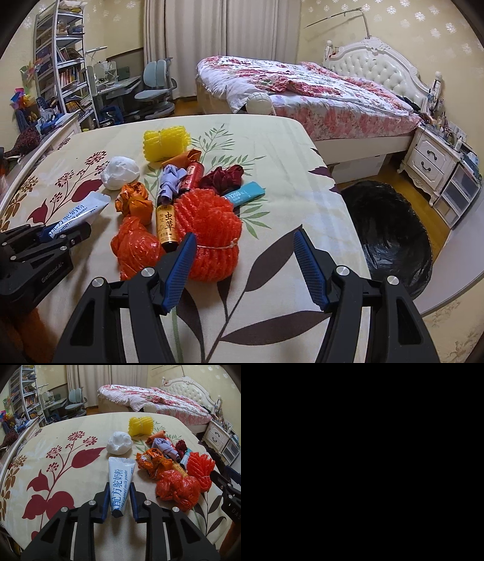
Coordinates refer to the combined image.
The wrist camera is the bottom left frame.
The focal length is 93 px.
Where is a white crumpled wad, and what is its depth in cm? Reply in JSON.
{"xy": [119, 442], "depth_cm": 17.4}
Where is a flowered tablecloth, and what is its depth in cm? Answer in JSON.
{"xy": [60, 470], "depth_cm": 16.6}
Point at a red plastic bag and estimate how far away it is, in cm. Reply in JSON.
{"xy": [176, 487], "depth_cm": 11.0}
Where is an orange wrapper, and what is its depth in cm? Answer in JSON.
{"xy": [153, 461], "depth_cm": 14.3}
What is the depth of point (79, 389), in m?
1.55
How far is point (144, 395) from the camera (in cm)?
61.3
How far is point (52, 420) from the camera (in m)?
1.33
